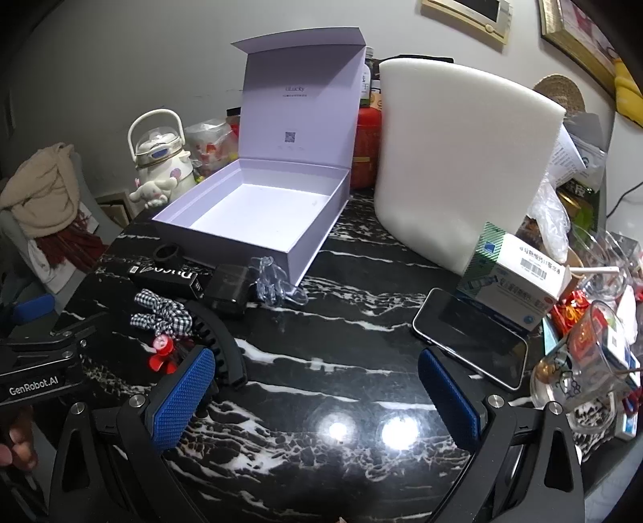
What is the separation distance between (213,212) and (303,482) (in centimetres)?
40.2

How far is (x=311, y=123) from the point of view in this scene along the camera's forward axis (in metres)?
0.353

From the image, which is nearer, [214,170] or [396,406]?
[396,406]

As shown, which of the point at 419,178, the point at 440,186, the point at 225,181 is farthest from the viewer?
the point at 225,181

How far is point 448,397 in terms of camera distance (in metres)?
0.075

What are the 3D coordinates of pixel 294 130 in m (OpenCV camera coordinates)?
(-0.039, -0.244, 0.367)

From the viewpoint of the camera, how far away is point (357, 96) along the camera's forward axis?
30.7cm

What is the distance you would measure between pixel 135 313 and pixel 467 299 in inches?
15.98

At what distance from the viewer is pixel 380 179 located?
0.352 m

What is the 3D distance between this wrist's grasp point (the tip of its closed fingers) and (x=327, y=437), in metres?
0.101

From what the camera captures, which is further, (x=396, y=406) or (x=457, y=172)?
(x=457, y=172)

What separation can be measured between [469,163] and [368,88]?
0.790 ft

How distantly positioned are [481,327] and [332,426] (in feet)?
0.618

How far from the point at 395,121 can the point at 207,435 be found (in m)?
0.410

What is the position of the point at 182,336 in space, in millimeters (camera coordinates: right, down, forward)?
(-129, 59, 207)

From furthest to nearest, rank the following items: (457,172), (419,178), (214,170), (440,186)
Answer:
1. (214,170)
2. (419,178)
3. (440,186)
4. (457,172)

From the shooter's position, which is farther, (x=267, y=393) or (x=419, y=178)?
(x=419, y=178)

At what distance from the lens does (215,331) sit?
21.7 centimetres

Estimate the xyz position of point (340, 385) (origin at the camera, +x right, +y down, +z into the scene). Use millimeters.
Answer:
(20, 96, 200)

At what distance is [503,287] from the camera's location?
212 mm

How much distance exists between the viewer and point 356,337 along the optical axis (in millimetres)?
234

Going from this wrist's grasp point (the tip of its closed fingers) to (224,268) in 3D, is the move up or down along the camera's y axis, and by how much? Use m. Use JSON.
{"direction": "up", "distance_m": 0.042}

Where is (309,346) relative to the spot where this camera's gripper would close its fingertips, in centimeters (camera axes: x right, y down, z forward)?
(-0.9, 3.2, 9.8)

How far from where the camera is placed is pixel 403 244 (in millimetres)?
333

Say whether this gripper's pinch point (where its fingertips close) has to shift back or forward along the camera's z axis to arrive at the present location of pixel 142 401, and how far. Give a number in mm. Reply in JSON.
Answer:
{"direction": "back", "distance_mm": 68}

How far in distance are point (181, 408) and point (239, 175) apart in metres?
0.457

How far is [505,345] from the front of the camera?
0.679ft
